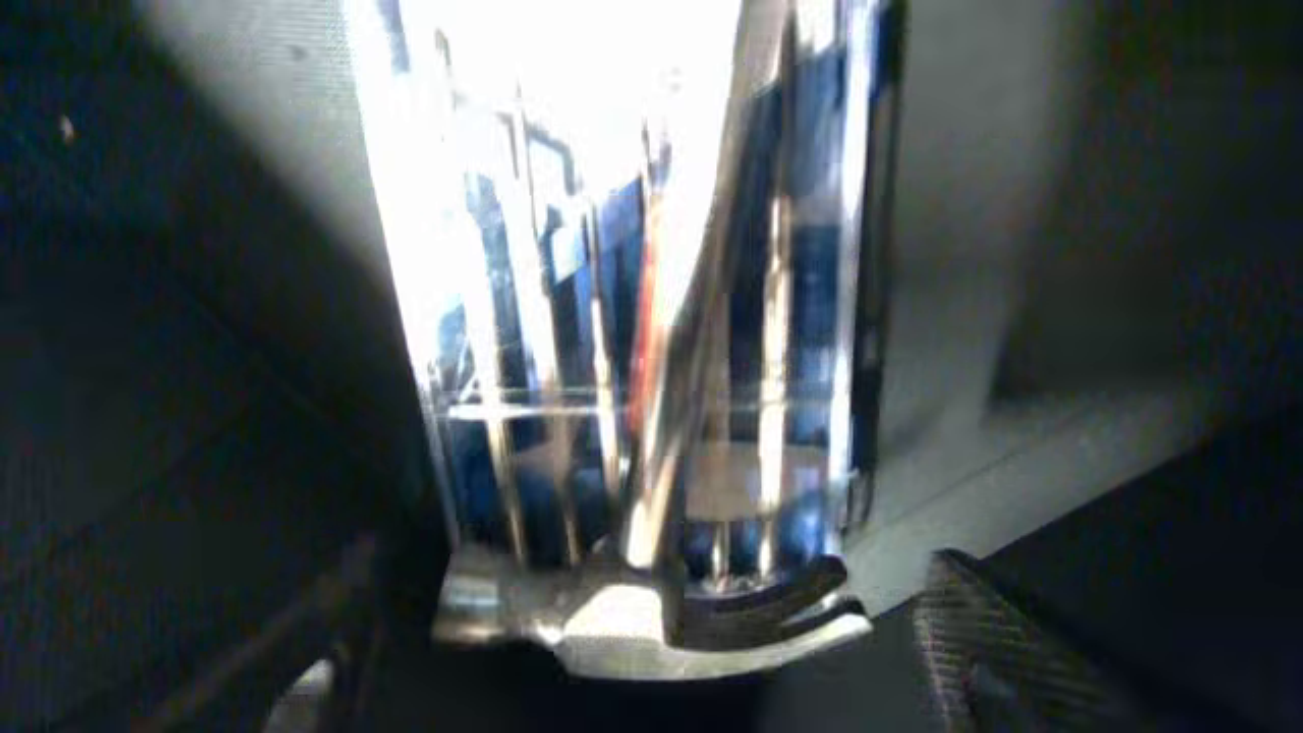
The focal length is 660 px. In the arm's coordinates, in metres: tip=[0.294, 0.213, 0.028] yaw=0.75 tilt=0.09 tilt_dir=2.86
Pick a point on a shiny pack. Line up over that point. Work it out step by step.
Shiny pack: at (609, 306)
Where the gripper would land: (648, 545)
Offset right in the picture: about -0.008 m
Offset up in the picture: about 0.036 m
Picture right, in the arm's axes = (cos(yaw), sin(yaw)) = (cos(0.75), sin(0.75)) = (0.732, 0.682)
Picture up, in the arm's axes = (-sin(yaw), cos(yaw)) = (-0.682, 0.732)
Move = offset right * picture right + offset up * picture up = -0.008 * (0.732, 0.682) + 0.036 * (-0.682, 0.732) = (-0.030, 0.021) m
New position = tip + move = (0.294, 0.213) + (-0.030, 0.021) = (0.264, 0.234) m
Length of the move = sqrt((-0.030)^2 + 0.021^2) = 0.037 m
Lined up to begin with (within 0.02 m)? 0.037 >= 0.02, so no
